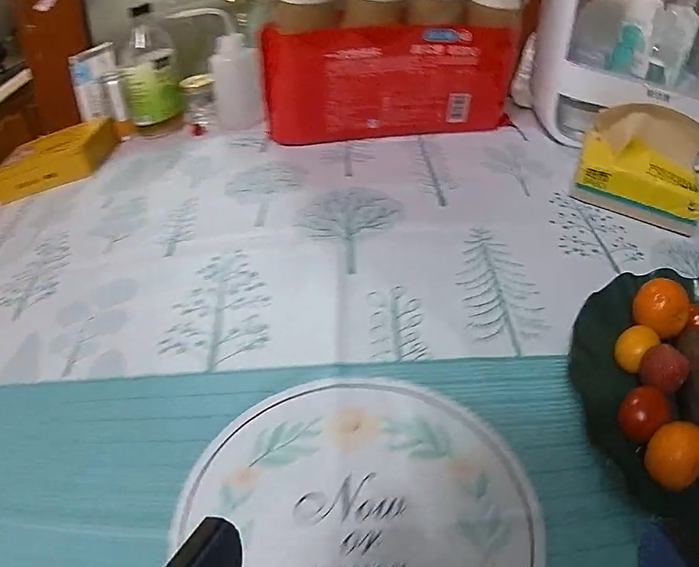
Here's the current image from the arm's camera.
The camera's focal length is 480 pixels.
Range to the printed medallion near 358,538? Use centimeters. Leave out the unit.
22.2
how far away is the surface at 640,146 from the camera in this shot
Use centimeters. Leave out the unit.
40.5
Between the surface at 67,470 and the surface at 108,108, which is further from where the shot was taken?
surface at 108,108
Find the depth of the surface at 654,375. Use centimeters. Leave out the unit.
24.4
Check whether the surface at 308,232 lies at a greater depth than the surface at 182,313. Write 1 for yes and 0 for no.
1
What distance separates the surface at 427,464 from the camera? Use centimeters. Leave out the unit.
25.1
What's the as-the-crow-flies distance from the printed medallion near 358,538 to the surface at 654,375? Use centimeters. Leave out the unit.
20.0
